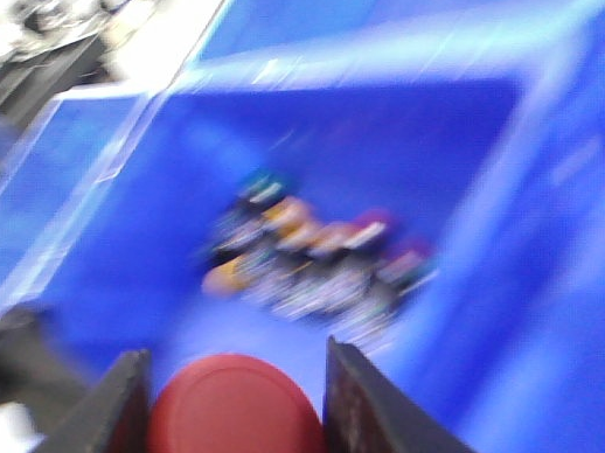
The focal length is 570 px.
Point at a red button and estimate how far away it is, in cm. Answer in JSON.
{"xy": [236, 439], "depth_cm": 10.5}
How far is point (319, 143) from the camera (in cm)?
48.2
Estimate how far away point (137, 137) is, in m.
0.555
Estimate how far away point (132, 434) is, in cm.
9.5
